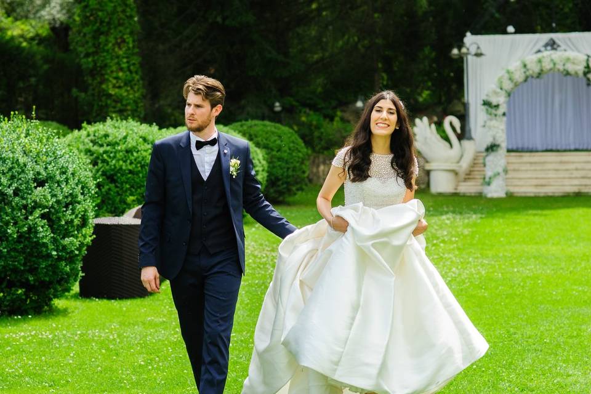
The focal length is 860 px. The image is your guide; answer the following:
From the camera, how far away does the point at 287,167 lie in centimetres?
2028

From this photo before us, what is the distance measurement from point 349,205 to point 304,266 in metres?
0.46

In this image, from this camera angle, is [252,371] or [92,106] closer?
[252,371]

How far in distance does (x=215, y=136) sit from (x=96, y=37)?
20.8 meters

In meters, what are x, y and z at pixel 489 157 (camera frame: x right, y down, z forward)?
(5.36, -1.08, 23.78)

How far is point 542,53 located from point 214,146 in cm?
2099

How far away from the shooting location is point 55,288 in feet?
28.5

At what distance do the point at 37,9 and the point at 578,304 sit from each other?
82.1ft

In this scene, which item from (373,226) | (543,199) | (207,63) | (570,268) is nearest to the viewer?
(373,226)

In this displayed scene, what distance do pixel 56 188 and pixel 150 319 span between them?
5.23ft

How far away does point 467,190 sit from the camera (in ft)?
81.0

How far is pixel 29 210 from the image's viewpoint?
823 cm

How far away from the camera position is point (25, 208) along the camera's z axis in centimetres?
829

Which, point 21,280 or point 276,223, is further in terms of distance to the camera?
point 21,280

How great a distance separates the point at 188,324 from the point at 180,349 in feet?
7.81

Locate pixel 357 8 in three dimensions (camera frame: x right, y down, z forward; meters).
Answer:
(2.19, -6.69, 30.44)

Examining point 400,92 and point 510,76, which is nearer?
point 510,76

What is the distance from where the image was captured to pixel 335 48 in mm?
31016

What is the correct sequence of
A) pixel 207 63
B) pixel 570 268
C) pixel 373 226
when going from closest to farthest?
pixel 373 226 < pixel 570 268 < pixel 207 63

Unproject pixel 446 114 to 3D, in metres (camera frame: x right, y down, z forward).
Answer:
(5.90, -3.25, 33.69)

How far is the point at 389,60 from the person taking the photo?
3297 cm

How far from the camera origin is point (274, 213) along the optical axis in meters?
5.38

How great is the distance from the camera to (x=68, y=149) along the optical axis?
910 centimetres
